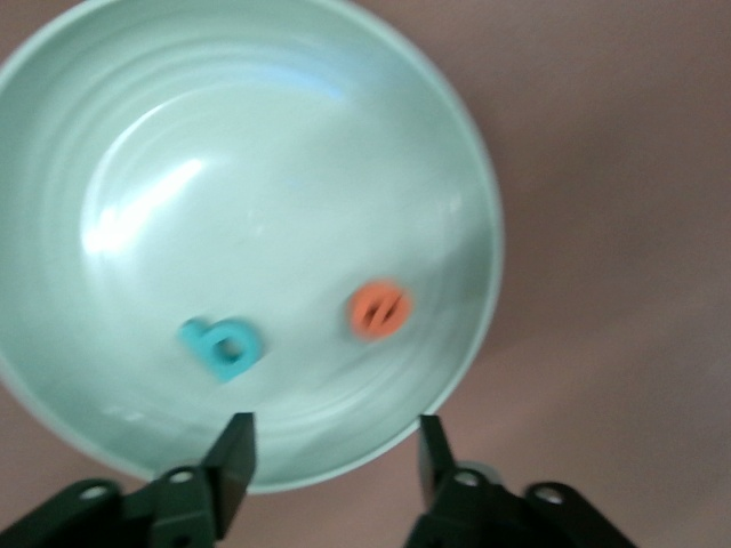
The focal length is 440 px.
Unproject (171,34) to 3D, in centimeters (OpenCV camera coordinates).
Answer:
(-6.9, -8.5, 15.4)

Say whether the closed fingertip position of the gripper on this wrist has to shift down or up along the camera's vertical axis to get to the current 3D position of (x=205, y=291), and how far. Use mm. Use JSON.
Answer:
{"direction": "up", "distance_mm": 53}

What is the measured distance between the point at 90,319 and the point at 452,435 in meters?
0.18

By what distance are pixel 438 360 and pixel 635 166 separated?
0.13m

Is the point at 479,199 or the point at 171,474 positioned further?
the point at 479,199

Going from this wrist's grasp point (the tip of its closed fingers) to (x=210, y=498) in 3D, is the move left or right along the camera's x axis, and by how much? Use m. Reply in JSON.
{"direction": "left", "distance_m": 0.031}

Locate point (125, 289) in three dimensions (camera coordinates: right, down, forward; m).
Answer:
(-0.100, 0.006, 0.181)

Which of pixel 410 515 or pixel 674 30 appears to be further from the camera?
pixel 410 515

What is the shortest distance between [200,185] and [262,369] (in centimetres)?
8.3

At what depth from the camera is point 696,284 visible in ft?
0.72

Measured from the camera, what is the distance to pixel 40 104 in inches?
5.99

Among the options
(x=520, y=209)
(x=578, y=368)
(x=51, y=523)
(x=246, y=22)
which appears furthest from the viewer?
(x=578, y=368)

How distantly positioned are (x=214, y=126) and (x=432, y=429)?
0.447 feet

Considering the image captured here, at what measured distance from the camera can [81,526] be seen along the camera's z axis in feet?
0.31

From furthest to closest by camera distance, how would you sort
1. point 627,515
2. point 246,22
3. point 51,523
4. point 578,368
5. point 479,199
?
point 627,515
point 578,368
point 479,199
point 246,22
point 51,523

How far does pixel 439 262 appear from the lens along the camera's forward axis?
0.19 m

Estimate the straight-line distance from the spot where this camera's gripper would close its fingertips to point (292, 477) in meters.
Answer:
0.05

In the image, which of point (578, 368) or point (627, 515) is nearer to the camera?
point (578, 368)

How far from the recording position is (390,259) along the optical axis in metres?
0.19

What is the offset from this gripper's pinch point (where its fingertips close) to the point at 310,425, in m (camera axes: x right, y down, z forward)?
(-0.016, 0.009, 0.040)

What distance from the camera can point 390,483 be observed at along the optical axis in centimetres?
23.0

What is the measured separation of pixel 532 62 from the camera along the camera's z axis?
183 millimetres

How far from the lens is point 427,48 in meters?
0.18

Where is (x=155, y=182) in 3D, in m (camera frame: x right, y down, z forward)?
(-0.083, -0.037, 0.172)

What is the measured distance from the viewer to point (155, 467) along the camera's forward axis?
7.42 inches

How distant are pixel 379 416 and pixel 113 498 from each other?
0.12 metres

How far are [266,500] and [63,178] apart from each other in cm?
17.5
